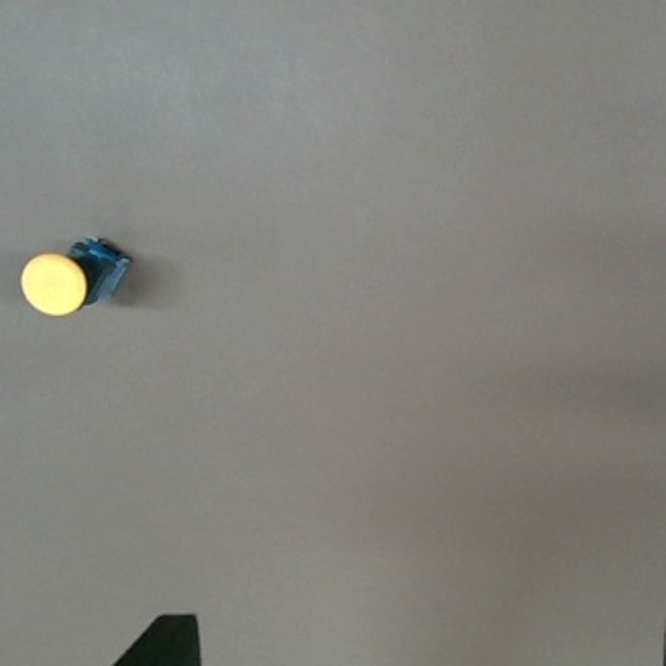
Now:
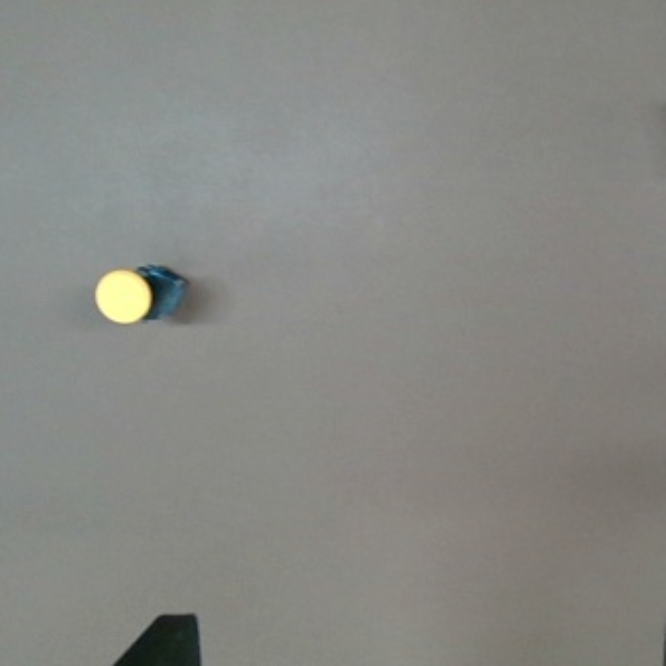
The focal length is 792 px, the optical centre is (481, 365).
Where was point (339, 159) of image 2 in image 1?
[317, 136]
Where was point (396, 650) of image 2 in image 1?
[340, 662]
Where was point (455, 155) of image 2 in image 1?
[452, 146]
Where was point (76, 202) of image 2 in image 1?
[2, 153]
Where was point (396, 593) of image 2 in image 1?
[345, 607]
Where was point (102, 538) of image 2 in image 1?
[25, 528]
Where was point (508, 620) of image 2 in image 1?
[461, 641]
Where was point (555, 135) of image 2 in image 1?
[568, 135]
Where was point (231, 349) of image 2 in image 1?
[179, 338]
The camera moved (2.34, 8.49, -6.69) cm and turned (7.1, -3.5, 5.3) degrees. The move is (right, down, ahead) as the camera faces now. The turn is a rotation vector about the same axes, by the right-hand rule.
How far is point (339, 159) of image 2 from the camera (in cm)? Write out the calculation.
Match in image 1: (317, 136)
Lens distortion: small
With the camera's turn undone = (317, 136) rotated by (-7.1, 3.5, -5.3) degrees = (355, 254)
Parallax in y = 254 − 159 = 95 px
Pixels from centre = 254 − 365 = -111 px
Depth = (focal length × move down − pixels from centre × move ahead) ÷ parallax = (792 × 8.49 − (-111) × (-6.69)) ÷ 95 = (6724.08 − 742.59) ÷ 95 = 5981.49 ÷ 95 = 63.0 cm
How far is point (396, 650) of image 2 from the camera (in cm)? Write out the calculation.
Match in image 1: (340, 662)
Lens distortion: small
With the camera's turn undone = (340, 662) rotated by (-7.1, 3.5, -5.3) degrees = (417, 787)
Parallax in y = 787 − 650 = 137 px
Pixels from centre = 787 − 365 = 422 px
Depth = (focal length × move down − pixels from centre × move ahead) ÷ parallax = (792 × 8.49 − 422 × (-6.69)) ÷ 137 = (6724.08 − (-2823.18)) ÷ 137 = 9547.26 ÷ 137 = 69.7 cm
